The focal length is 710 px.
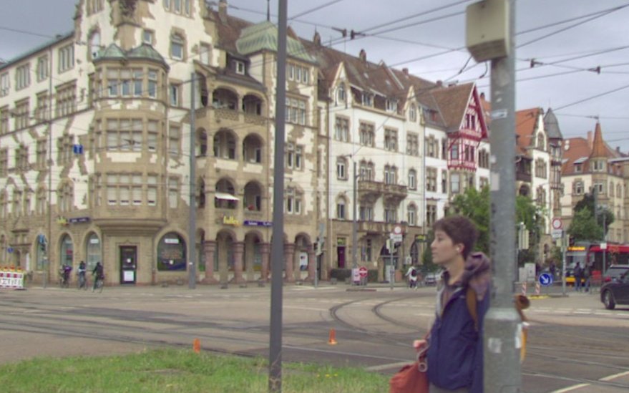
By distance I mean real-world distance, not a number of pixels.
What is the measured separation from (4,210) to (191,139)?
2163 centimetres

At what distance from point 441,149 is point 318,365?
67.0 m

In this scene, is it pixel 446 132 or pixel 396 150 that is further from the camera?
pixel 446 132

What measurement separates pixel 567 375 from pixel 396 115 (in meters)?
62.1

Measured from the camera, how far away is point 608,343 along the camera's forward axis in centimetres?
1416

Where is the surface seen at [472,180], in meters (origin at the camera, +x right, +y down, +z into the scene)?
(17.55, -1.70, 78.38)

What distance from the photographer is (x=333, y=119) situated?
6425 cm

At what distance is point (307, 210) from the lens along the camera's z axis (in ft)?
192

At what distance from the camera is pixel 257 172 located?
181 feet

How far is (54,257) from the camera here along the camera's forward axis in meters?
56.5

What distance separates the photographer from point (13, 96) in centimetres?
6401

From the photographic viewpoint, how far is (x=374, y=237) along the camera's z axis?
67.2 metres

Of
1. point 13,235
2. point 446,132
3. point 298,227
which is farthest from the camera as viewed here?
point 446,132

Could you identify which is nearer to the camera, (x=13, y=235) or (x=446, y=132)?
(x=13, y=235)

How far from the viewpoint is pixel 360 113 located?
6687 centimetres

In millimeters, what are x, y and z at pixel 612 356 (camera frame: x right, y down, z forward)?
(5306, 2755, 12259)

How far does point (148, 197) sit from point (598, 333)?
1504 inches

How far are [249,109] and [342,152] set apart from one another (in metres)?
11.0

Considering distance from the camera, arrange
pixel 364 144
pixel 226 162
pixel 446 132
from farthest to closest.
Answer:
pixel 446 132, pixel 364 144, pixel 226 162

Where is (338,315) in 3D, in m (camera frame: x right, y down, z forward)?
(0.78, 3.75, 22.88)

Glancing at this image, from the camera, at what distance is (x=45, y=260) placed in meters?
50.9

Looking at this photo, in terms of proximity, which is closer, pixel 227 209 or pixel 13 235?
pixel 227 209

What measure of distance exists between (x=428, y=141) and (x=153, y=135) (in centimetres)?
3332
